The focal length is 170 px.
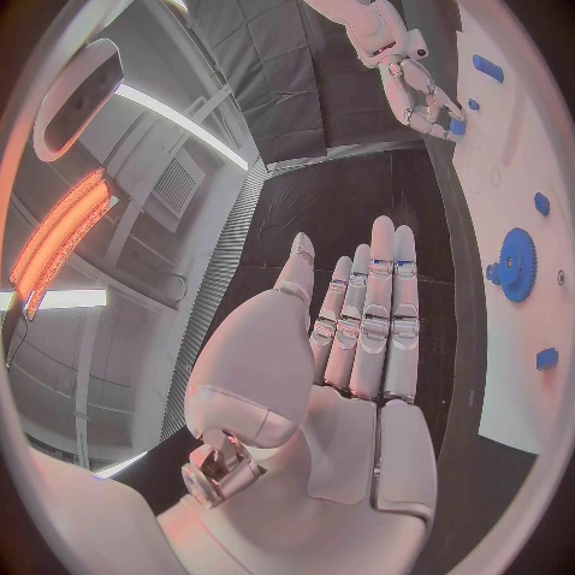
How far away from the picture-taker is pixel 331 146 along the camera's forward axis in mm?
1209

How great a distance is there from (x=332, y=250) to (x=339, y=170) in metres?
0.599

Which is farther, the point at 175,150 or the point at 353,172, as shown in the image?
the point at 175,150

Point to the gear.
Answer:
(519, 262)

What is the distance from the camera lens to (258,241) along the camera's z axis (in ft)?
4.054

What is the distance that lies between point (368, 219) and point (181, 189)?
7.119ft

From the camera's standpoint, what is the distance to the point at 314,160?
127.4 cm

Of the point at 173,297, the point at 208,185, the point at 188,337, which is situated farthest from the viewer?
the point at 208,185

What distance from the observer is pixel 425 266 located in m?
0.568

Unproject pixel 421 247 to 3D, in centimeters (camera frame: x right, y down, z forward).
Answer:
(62.6, -15.4, 59.9)

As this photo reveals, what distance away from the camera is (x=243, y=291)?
111.2 cm

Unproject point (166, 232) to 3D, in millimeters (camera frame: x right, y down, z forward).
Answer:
(-1505, -549, 1666)

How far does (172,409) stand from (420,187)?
220.4cm

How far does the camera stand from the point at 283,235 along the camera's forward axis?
3.656 feet

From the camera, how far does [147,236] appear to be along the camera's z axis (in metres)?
1.475

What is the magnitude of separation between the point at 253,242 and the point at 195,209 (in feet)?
4.077

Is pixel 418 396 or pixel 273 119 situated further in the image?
pixel 273 119

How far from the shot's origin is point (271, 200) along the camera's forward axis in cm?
135.3
